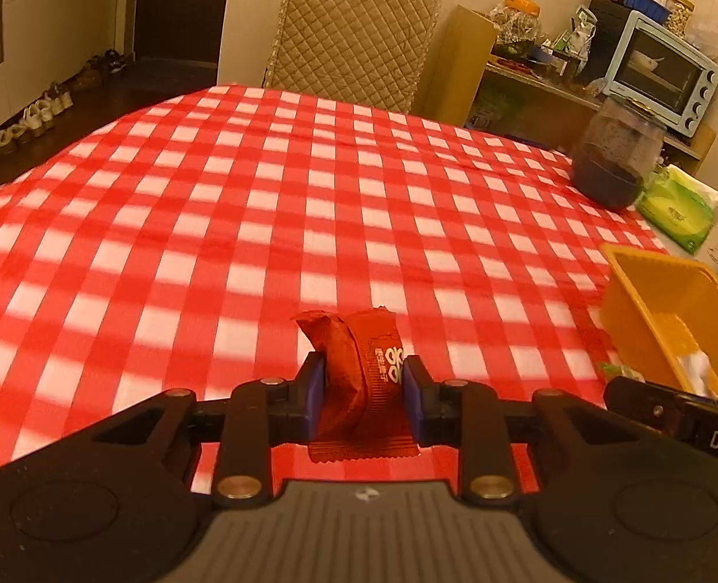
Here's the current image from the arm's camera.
Question: Which is closest to the camera between point [538, 205] and the red foil snack packet at [359, 385]?
(A) point [538, 205]
(B) the red foil snack packet at [359, 385]
Answer: (B)

Question: Which is closest to the camera between point [697, 164] and point [348, 487]?
(A) point [348, 487]
(B) point [697, 164]
Answer: (A)

Question: Which is closest to the camera between point [170, 104] and point [550, 288]?
(A) point [550, 288]
(B) point [170, 104]
Answer: (A)

Question: Which is closest to the camera between point [121, 201] and point [402, 77]?
(A) point [402, 77]
(B) point [121, 201]
Answer: (B)

Question: Let me check the distance from point [550, 288] to the red foil snack packet at [359, 385].
(A) 688 mm
(B) 69 mm
(C) 148 mm
(D) 320 mm
Answer: (D)

Question: How far is point [538, 205] located from point [121, 201]?
(A) 83 mm
(B) 149 mm
(C) 267 mm
(D) 478 mm
Answer: (D)

Question: how far apart point [402, 77] and point [697, 164]
(A) 4274 mm
(B) 2129 mm
(C) 1060 mm
Answer: (C)

